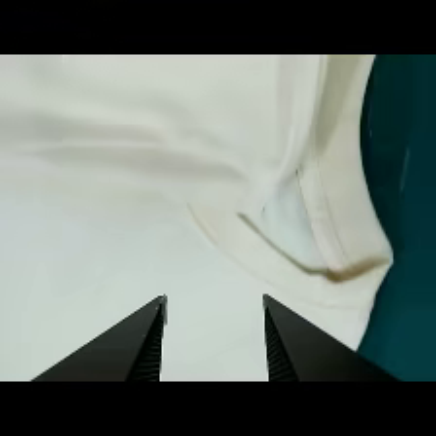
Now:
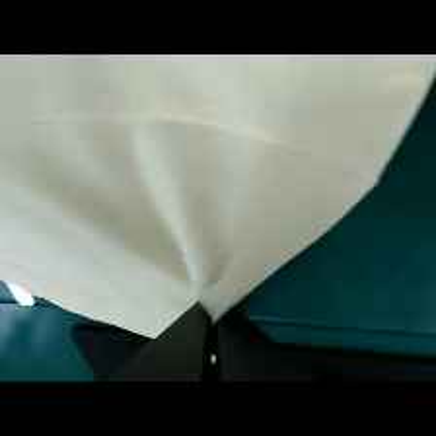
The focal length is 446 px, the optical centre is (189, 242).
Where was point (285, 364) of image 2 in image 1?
on the gripper
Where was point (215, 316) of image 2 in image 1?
on the gripper
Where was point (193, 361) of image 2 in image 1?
on the gripper
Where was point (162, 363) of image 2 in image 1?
on the gripper
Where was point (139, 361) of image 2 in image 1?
on the gripper
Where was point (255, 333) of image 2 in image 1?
on the gripper
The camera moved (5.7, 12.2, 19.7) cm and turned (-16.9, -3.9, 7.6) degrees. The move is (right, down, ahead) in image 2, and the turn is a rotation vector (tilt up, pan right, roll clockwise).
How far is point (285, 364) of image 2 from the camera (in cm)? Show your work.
Same point in image 1: it moves with the camera, so can't triangulate
Depth ≈ 10.9 cm
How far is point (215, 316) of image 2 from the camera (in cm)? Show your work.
Same point in image 1: it moves with the camera, so can't triangulate
Depth ≈ 14.6 cm
